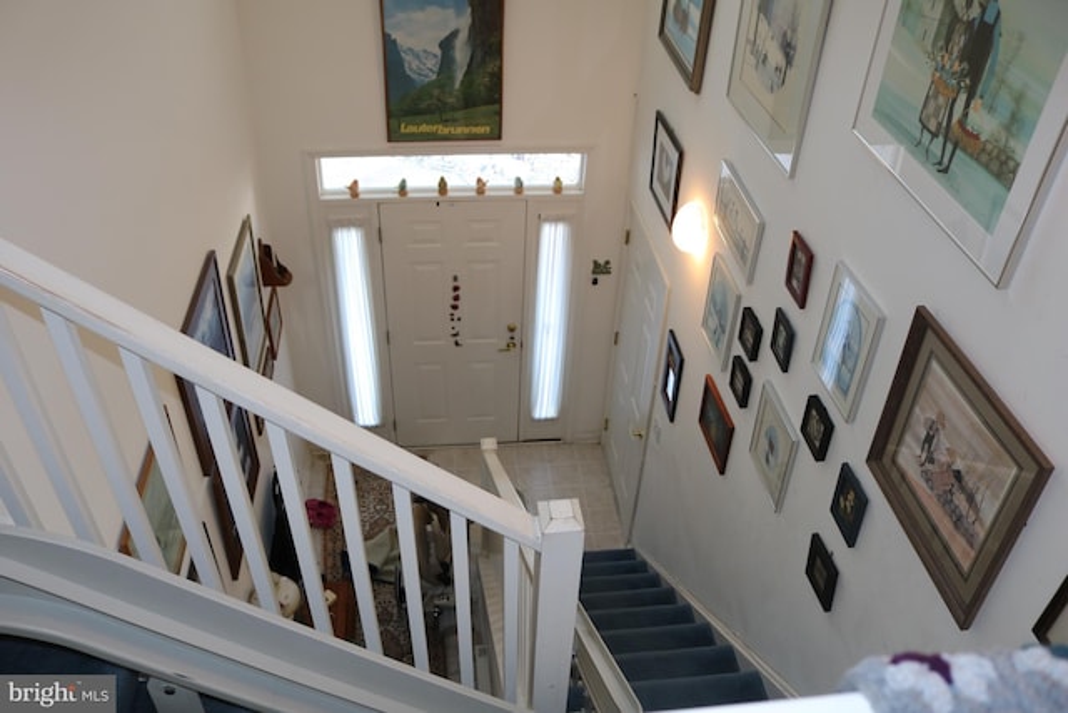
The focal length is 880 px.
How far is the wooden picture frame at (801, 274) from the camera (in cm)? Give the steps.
Endpoints: (794, 230), (803, 309)
Actual size ≈ 25.9 cm
Apparent size = sqrt((803 - 794)^2 + (309 - 230)^2) = 80 px
Distance from the camera = focal length * actual size / apparent size = 880 * 25.9 / 80 = 284.9 cm
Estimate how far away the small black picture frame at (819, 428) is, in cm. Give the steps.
Endpoints: (811, 394), (821, 462)
Actual size ≈ 21.5 cm
Apparent size = sqrt((821 - 811)^2 + (462 - 394)^2) = 69 px
Distance from the camera = focal length * actual size / apparent size = 880 * 21.5 / 69 = 274.2 cm
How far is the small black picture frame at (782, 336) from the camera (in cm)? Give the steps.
Endpoints: (777, 307), (786, 372)
Actual size ≈ 22.5 cm
Apparent size = sqrt((786 - 777)^2 + (372 - 307)^2) = 66 px
Distance from the camera = focal length * actual size / apparent size = 880 * 22.5 / 66 = 300.0 cm
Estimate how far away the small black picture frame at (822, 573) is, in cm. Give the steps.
Endpoints: (815, 532), (828, 612)
Actual size ≈ 25.2 cm
Apparent size = sqrt((828 - 815)^2 + (612 - 532)^2) = 81 px
Distance from the camera = focal length * actual size / apparent size = 880 * 25.2 / 81 = 273.8 cm
